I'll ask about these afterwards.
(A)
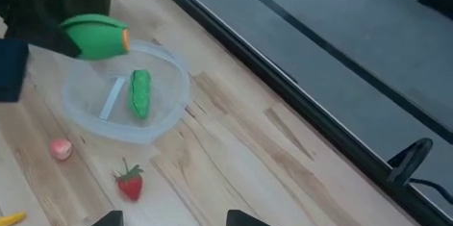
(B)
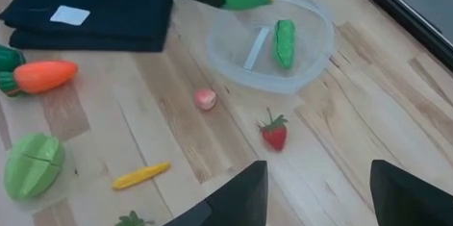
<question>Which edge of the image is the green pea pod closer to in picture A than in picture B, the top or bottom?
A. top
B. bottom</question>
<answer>B</answer>
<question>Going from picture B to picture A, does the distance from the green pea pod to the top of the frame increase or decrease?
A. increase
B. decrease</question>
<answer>A</answer>
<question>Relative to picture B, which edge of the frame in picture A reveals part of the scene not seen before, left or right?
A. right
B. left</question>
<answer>A</answer>
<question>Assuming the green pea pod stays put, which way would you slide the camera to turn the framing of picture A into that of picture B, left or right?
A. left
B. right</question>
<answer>A</answer>
